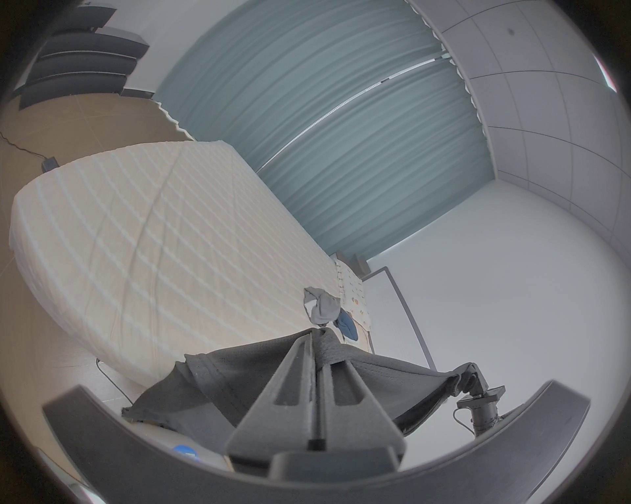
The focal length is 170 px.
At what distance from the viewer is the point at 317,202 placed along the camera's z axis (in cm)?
179.2

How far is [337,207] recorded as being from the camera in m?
1.822

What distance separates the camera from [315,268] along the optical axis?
4.387 feet

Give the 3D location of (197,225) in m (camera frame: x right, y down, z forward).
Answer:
(-0.441, -0.099, 0.563)

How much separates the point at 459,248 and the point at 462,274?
1.082 feet

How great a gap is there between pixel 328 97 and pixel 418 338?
2.218m

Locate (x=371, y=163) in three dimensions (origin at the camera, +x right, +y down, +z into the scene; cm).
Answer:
(58.2, -89.4, 156.4)

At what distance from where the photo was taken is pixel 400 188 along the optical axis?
1.701 meters

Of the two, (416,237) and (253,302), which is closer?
(253,302)

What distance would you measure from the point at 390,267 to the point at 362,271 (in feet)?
1.123

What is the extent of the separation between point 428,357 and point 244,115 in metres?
2.593

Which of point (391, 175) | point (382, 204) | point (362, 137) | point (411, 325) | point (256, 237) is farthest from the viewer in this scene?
point (382, 204)

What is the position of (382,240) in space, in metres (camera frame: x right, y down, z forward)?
(0.856, -0.149, 2.062)

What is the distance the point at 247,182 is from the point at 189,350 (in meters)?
1.081

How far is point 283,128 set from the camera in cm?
136.8

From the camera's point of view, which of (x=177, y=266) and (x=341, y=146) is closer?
(x=177, y=266)

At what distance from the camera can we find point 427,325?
1170 millimetres

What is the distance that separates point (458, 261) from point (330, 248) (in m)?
1.435

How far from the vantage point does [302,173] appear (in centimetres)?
162.2

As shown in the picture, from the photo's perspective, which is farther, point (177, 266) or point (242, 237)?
point (242, 237)

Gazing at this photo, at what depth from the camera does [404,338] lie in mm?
1221

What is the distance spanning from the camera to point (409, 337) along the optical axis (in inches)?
47.12

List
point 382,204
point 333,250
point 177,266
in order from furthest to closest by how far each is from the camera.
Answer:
1. point 333,250
2. point 382,204
3. point 177,266
